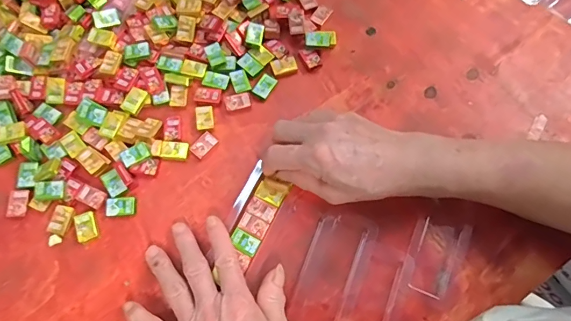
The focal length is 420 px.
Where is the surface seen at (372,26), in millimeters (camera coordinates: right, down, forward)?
(96, -148, 469)

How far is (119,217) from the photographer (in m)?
0.387

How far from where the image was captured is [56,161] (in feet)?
1.283

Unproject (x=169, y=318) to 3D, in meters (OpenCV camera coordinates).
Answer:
(-0.096, 0.131, 0.350)

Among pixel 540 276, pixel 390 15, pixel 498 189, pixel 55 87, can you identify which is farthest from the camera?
pixel 390 15

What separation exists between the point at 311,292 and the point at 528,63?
33.5cm

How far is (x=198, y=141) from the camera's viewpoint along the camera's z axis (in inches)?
16.00

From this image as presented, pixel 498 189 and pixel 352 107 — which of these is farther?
pixel 352 107

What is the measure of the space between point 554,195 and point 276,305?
0.770 ft

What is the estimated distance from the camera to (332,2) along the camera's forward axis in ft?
1.576

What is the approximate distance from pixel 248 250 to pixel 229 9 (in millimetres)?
257

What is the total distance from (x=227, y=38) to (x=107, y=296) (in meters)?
0.272

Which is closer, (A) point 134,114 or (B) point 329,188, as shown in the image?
(B) point 329,188

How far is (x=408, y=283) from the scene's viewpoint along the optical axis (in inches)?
14.49

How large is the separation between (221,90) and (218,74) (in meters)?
0.018

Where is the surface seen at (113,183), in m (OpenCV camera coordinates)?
(-0.159, 0.022, 0.392)

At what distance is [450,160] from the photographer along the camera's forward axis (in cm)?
33.9

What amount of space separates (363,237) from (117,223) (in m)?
0.223

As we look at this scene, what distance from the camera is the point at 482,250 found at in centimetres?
38.3

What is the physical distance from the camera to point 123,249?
0.381 meters

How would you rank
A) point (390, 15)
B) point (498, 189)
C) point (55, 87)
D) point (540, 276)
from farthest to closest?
point (390, 15), point (55, 87), point (540, 276), point (498, 189)

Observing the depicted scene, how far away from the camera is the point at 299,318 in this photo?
0.361 meters

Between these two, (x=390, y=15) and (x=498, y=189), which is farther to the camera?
(x=390, y=15)
